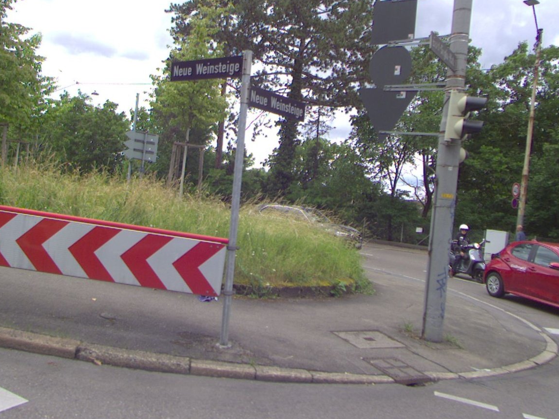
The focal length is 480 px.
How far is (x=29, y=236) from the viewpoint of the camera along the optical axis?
4.32m

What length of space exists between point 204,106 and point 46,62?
900 centimetres

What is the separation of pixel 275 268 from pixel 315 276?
943 millimetres

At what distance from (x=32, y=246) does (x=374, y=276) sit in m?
9.96

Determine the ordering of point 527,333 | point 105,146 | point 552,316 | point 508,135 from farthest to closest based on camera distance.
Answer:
point 105,146 → point 508,135 → point 552,316 → point 527,333

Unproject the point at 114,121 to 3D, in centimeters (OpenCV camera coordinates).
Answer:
(-1781, -919, 5011)

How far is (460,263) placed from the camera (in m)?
16.0

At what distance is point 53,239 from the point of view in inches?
171

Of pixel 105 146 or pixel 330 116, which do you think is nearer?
pixel 330 116

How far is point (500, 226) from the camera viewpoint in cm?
2602

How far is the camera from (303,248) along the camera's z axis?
332 inches

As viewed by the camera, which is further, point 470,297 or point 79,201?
point 470,297

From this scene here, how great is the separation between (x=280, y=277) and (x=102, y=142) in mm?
40816

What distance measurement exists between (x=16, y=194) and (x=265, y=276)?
4.54 m

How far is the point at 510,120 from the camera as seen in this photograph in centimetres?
2706

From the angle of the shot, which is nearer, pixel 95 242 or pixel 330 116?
pixel 95 242

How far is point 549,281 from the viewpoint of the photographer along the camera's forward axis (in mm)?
11238

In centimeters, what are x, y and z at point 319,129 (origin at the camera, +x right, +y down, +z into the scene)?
(293, -582, 3675)

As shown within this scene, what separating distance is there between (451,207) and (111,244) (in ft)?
14.0

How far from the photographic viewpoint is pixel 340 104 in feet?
114

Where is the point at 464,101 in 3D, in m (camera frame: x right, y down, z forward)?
(2.26, -1.30, 6.18)

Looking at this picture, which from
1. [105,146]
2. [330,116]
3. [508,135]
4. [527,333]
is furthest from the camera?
[105,146]

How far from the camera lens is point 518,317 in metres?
10.3
